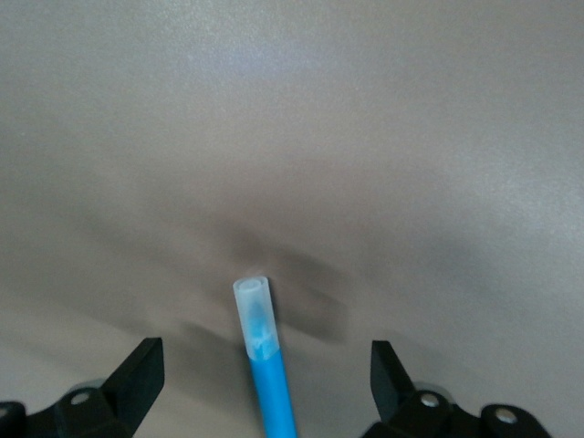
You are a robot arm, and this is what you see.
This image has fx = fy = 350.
(1) Which sits closer to the camera, the blue marker at x=273, y=388 or pixel x=396, y=381, in this frame?
A) the blue marker at x=273, y=388
B) pixel x=396, y=381
Solution: B
(2) What's the straight distance from pixel x=422, y=303 over to the blue marker at x=273, y=388?
A) 5.7 in
B) 10.2 in
C) 3.2 in
Solution: C
(3) What is the distance between the camera and pixel x=422, y=303?
A) 4.5 in
B) 6.4 in
Solution: B
(4) From where this photo was taken, how far away is pixel x=172, y=131?
A) 5.8 in
B) 11.7 in
C) 2.9 in
Solution: A
(5) Taking pixel x=416, y=51 as the closer one, how much farther is pixel x=384, y=299?
Solution: 1.1 in
(6) Say the depth of pixel x=447, y=119.
A) 2.8 in
B) 1.4 in
C) 0.7 in
D) 5.6 in
Solution: D
(7) What's the distance to pixel x=514, y=33 from the camera position?
A) 2.6 in
B) 10.4 in
C) 5.2 in
Solution: C
